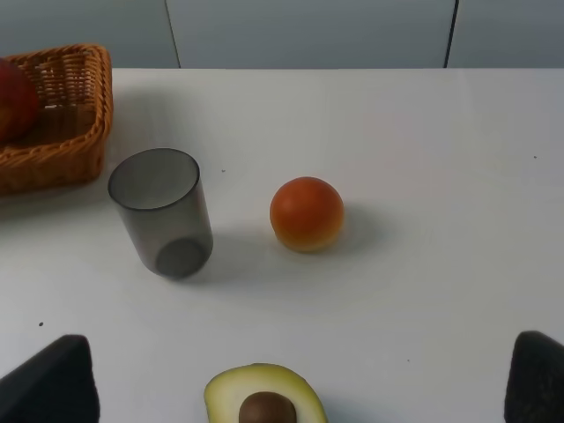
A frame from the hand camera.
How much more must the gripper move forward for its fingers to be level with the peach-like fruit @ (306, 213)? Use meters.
0.303m.
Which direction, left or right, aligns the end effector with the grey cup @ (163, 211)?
Left.
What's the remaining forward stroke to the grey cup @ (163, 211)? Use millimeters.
256mm.
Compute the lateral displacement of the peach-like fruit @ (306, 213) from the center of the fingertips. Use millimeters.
Right by 25mm.
